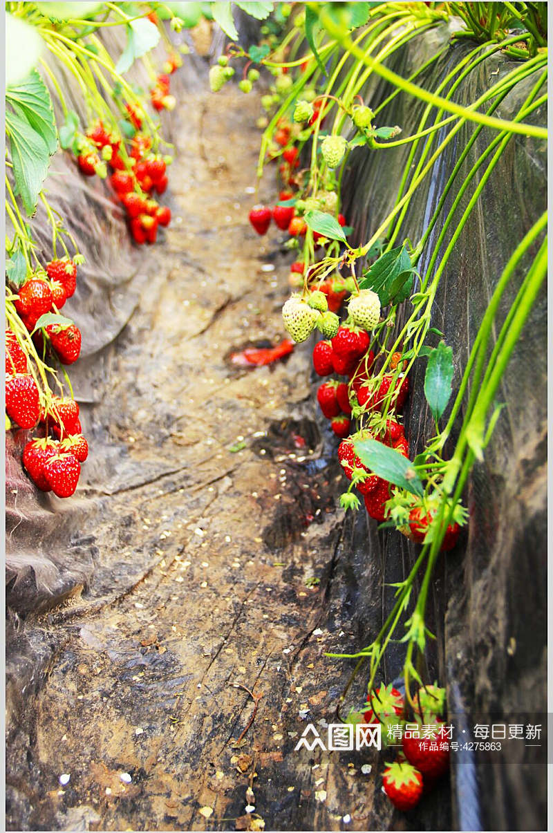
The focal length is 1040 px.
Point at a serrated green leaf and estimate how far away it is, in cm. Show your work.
Location: (27, 160)
Edges: (16, 113), (32, 216)
Apparent size = sqrt((32 - 16)**2 + (216 - 113)**2) = 104 px
Actual size ~ 8.6 cm
Distance = focal length * actual size / apparent size = 1040 * 8.6 / 104 = 86.0 cm
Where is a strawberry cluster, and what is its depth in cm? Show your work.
Location: (135, 179)
Edges: (127, 106), (154, 242)
Apparent size = sqrt((154 - 127)**2 + (242 - 106)**2) = 139 px
Actual size ~ 19.2 cm
Distance = focal length * actual size / apparent size = 1040 * 19.2 / 139 = 143.7 cm
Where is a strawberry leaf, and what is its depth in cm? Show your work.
Location: (439, 379)
Edges: (435, 419), (442, 341)
Apparent size = sqrt((442 - 435)**2 + (419 - 341)**2) = 78 px
Actual size ~ 5.3 cm
Distance = focal length * actual size / apparent size = 1040 * 5.3 / 78 = 70.7 cm
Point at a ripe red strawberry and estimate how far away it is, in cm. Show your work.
Location: (428, 752)
Edges: (419, 732), (439, 776)
Apparent size = sqrt((439 - 419)**2 + (776 - 732)**2) = 48 px
Actual size ~ 3.2 cm
Distance = focal length * actual size / apparent size = 1040 * 3.2 / 48 = 69.3 cm
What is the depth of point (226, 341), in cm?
138.1
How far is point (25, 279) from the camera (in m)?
0.96
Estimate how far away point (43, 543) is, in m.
0.92
